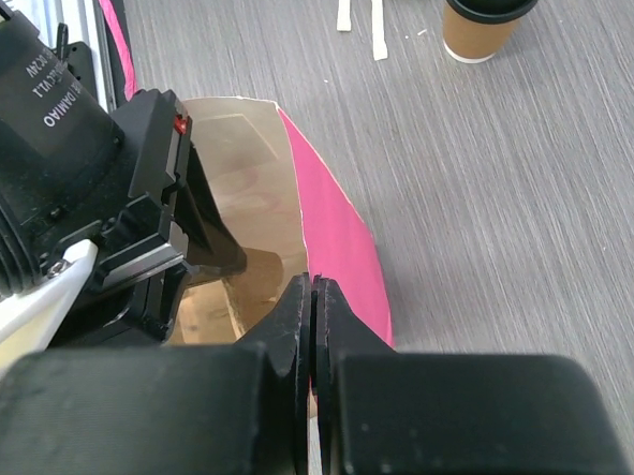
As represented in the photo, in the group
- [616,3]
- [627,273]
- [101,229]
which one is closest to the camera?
[101,229]

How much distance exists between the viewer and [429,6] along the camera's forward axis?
0.464 m

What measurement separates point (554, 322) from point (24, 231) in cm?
42.2

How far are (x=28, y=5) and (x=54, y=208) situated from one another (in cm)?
59.2

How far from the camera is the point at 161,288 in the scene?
12.0 centimetres

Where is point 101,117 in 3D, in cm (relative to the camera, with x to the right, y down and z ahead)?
(-6.4, -3.5, 12.4)

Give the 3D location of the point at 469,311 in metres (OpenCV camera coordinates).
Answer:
(0.148, 0.072, 0.405)

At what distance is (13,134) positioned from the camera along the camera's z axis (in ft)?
0.329

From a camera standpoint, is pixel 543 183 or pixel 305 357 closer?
pixel 305 357

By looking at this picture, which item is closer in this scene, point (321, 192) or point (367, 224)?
point (321, 192)

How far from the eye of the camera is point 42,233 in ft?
0.365

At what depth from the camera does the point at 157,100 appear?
0.474 ft

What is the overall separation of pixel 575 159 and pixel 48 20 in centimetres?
63.7

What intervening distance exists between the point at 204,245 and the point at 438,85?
357 millimetres

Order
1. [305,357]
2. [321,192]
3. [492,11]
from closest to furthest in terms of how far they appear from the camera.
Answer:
[305,357] < [321,192] < [492,11]

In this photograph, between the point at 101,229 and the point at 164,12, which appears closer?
the point at 101,229

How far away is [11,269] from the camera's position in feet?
0.332

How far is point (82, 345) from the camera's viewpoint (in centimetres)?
10.9

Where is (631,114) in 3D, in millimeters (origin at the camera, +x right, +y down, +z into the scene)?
(319, -125, 416)

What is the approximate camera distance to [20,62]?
10.2cm

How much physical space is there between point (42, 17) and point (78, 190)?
0.567 meters

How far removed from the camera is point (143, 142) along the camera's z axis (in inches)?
4.94

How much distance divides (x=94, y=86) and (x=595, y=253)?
577mm
